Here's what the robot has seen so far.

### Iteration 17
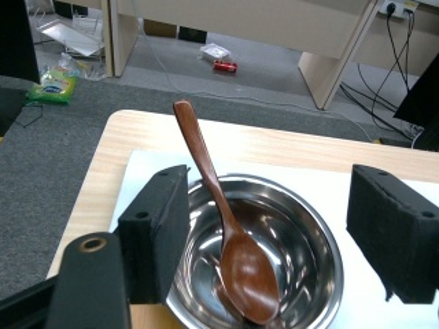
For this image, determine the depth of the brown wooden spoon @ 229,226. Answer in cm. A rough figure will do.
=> 23 centimetres.

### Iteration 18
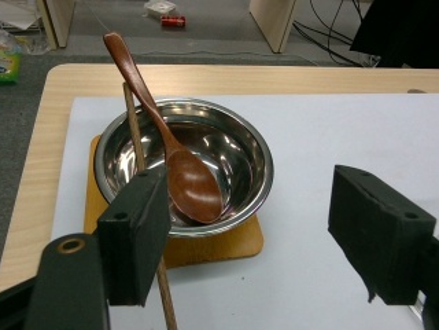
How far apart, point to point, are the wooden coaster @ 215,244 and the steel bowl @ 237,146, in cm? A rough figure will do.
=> 9 centimetres.
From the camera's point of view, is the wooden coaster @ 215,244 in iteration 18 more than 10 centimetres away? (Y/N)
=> Y.
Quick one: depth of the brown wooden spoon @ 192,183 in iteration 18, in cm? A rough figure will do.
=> 25 centimetres.
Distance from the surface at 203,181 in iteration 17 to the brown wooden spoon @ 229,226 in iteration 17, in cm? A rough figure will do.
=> 4 centimetres.
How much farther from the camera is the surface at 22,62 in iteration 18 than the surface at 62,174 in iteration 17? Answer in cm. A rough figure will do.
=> 28 centimetres.
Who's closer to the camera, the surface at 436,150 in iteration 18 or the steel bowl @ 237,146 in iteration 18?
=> The steel bowl @ 237,146 in iteration 18.
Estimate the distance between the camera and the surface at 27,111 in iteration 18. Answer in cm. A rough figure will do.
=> 119 centimetres.
